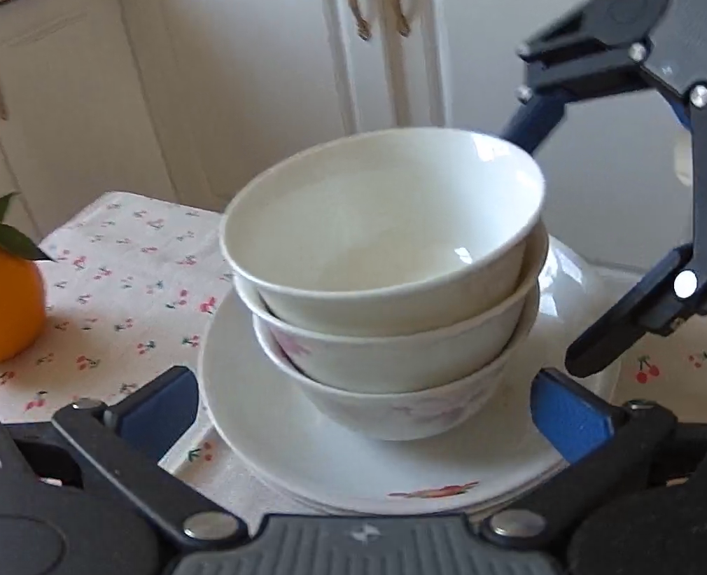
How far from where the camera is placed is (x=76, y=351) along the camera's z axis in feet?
1.001

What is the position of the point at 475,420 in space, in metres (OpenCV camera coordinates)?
(0.051, 0.056, 0.211)

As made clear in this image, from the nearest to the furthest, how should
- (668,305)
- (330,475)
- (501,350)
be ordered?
(668,305) → (501,350) → (330,475)

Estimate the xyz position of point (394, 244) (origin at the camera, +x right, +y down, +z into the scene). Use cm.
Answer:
(1.7, -1.7, 21.2)

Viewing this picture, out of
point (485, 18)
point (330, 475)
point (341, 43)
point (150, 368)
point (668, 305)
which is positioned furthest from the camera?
point (341, 43)

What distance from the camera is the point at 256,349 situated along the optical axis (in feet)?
0.804

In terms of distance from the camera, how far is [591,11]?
184mm

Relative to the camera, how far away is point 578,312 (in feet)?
0.750

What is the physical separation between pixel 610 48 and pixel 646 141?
0.573m

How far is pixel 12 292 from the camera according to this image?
287 mm

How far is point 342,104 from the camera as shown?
0.847m

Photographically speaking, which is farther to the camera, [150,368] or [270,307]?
[150,368]

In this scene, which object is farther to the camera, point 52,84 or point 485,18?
point 52,84

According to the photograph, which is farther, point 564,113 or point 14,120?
point 14,120

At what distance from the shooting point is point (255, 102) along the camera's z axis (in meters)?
0.946

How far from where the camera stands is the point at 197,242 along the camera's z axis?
38.6 cm

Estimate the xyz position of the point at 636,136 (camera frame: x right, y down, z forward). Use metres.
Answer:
(0.403, -0.208, 0.641)

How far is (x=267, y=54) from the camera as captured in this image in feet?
2.801

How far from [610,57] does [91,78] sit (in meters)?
1.077

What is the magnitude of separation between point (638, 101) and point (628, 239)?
23.6 centimetres

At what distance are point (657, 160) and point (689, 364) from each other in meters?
0.544

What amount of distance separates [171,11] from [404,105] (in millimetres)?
523

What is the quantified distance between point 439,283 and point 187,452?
166mm
